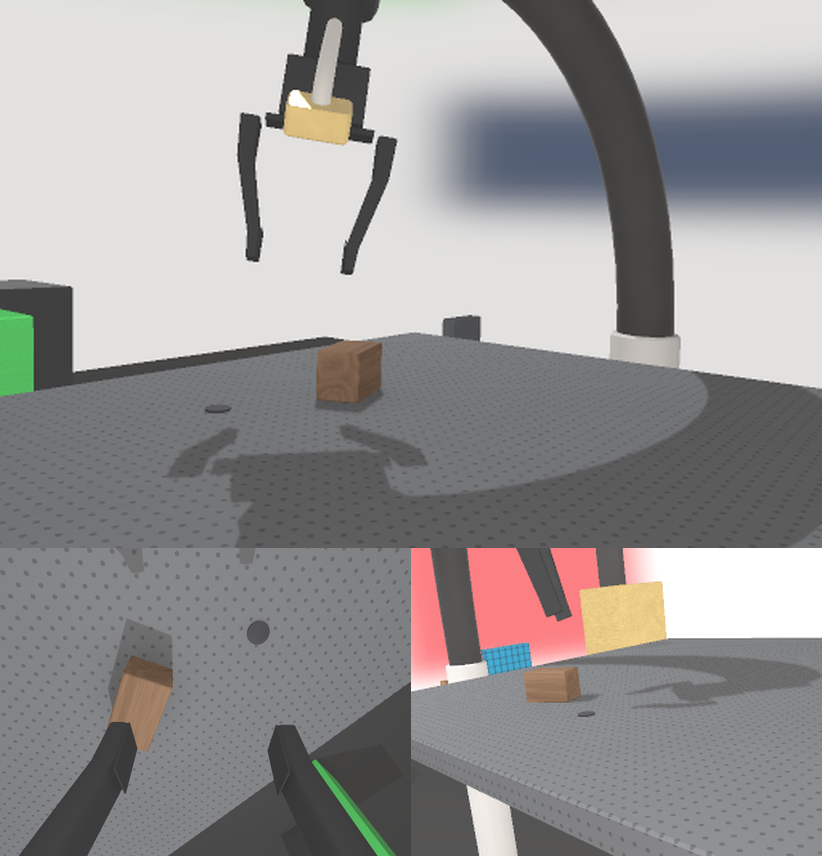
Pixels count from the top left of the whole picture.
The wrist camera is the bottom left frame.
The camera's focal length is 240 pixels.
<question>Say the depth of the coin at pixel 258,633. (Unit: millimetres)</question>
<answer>The depth is 217 mm.</answer>
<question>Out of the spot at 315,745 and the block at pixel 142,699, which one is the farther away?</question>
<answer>The spot at 315,745 sits farther back.</answer>
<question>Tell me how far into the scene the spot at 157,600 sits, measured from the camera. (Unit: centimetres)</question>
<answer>The camera is 19.7 cm from the spot at 157,600.</answer>
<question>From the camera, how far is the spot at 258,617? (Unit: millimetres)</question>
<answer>The spot at 258,617 sits about 213 mm away.</answer>
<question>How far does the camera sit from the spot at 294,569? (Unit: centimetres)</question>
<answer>That's 19.8 cm.</answer>
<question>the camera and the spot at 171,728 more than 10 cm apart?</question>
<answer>Yep.</answer>
